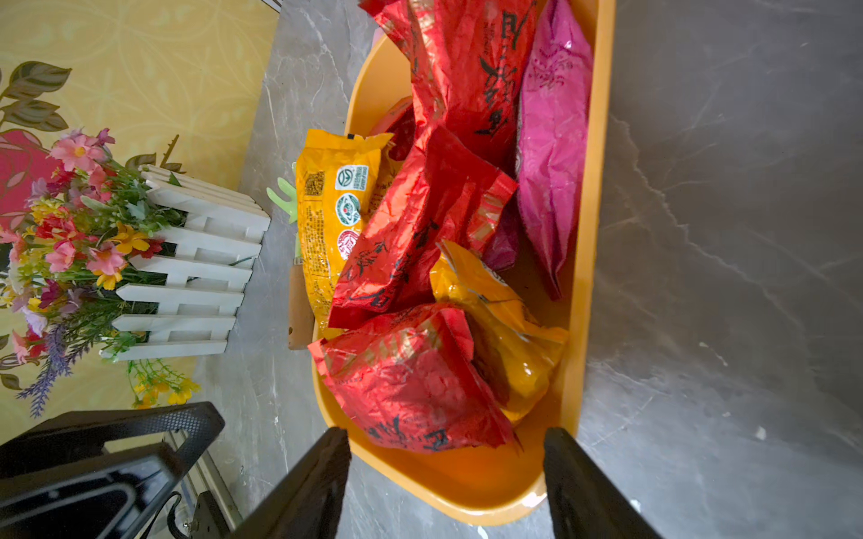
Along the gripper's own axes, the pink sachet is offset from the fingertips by 2.1 in to the right, 4.0 in up and 3.8 in forward.
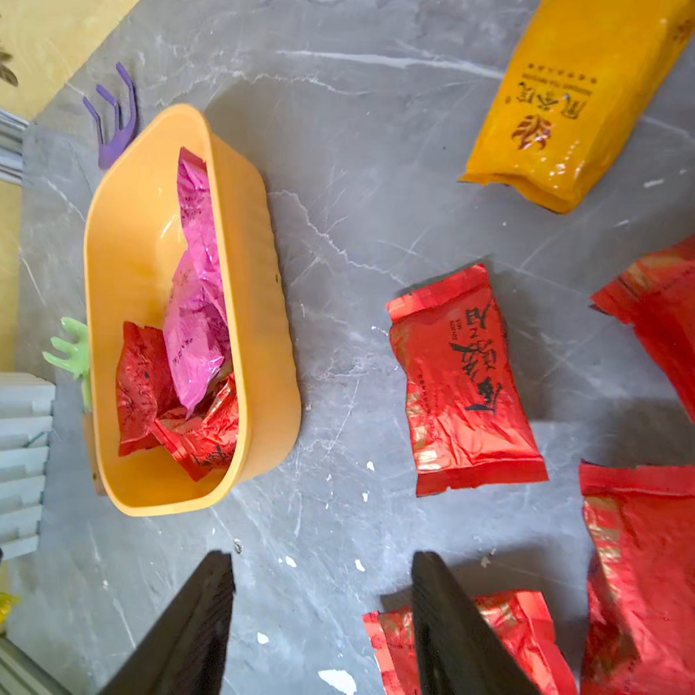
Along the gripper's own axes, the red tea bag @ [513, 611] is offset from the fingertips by 3.3 in to the right, 3.0 in down and 1.5 in forward.
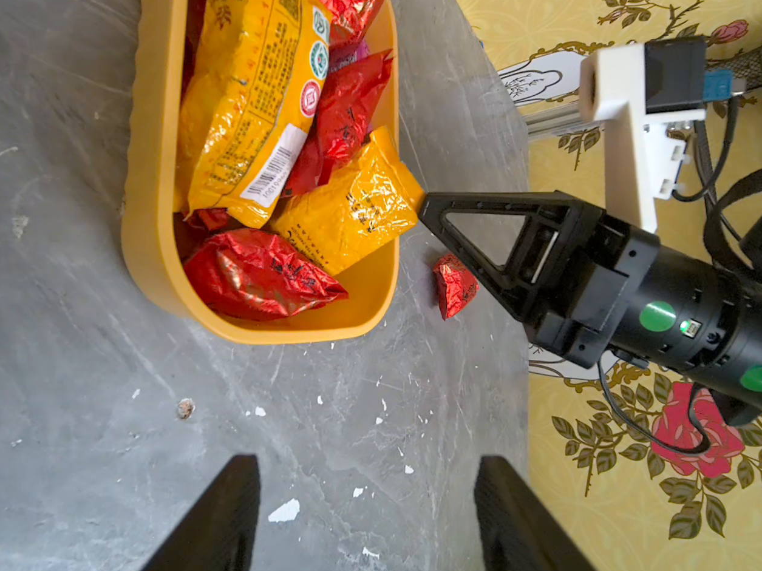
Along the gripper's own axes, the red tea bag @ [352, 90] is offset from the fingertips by 0.2 in to the left, 2.4 in up and 6.5 in forward.
